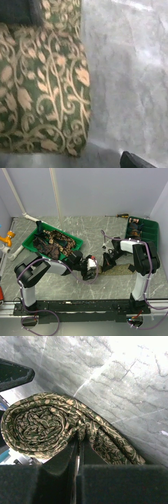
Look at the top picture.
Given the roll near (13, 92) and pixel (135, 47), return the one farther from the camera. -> pixel (135, 47)
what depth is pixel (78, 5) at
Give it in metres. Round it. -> 0.18 m
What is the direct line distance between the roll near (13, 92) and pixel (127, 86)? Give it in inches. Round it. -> 3 in
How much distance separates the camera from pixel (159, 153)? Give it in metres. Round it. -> 0.16 m
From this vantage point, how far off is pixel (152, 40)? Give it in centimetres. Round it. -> 18 cm
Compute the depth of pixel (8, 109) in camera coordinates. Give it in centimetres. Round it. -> 11 cm
